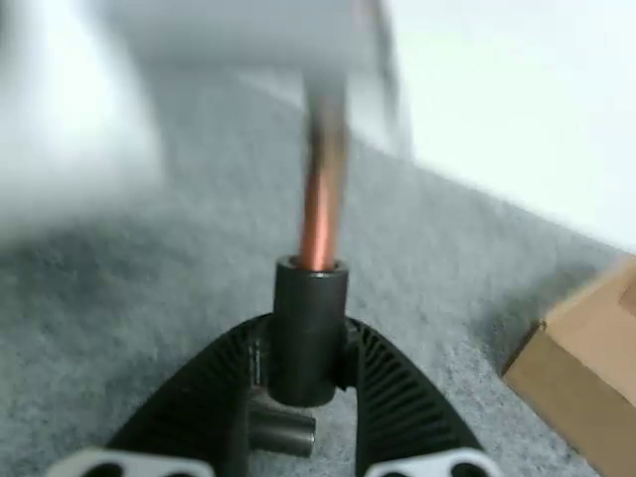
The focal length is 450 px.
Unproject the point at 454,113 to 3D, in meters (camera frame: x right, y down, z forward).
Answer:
(0.120, -0.121, 0.431)

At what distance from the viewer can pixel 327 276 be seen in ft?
0.356

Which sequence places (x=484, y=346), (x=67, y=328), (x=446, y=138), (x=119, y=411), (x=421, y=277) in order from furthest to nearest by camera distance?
(x=446, y=138)
(x=421, y=277)
(x=484, y=346)
(x=67, y=328)
(x=119, y=411)

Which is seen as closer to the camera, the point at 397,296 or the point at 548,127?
the point at 397,296

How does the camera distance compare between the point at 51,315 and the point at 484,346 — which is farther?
the point at 484,346

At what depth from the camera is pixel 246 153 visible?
0.416 m

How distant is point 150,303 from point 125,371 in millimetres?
45

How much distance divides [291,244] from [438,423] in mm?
245

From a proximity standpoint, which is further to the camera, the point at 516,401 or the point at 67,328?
the point at 516,401

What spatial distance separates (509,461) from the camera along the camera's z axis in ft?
0.746

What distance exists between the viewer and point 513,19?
375 millimetres

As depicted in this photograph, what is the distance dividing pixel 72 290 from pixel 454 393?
0.730 ft

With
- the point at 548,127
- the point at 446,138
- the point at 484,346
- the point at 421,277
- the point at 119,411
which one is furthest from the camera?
the point at 446,138

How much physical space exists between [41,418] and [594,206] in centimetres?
44.1

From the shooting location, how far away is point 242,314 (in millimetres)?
265

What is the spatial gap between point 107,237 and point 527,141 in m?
0.358

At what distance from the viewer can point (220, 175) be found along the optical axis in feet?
1.237

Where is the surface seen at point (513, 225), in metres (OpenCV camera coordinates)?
(0.166, -0.013, 0.406)

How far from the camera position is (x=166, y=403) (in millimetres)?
86

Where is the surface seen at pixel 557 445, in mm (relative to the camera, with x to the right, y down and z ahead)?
(122, 110, 240)

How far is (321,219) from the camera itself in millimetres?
109

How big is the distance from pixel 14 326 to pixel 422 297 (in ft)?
0.785

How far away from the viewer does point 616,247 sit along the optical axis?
1.348 ft
